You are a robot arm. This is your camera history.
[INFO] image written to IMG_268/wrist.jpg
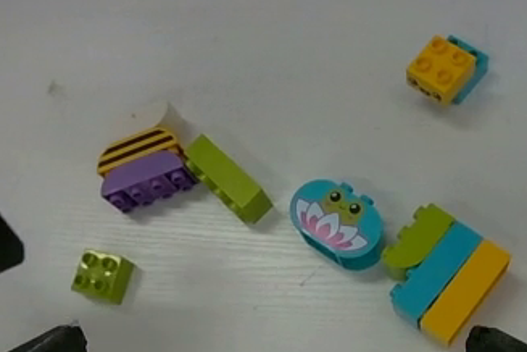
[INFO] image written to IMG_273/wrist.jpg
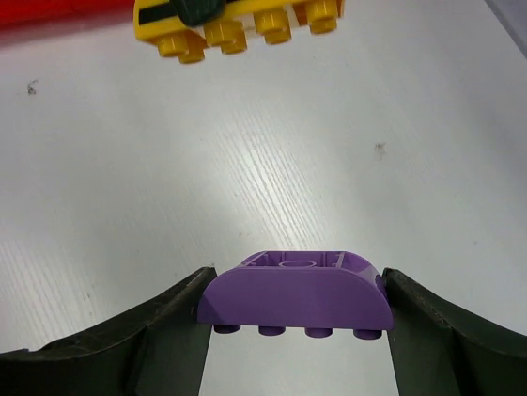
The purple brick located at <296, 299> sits 0.114 m from the camera.
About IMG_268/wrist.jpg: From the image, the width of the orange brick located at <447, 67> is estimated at 0.034 m.
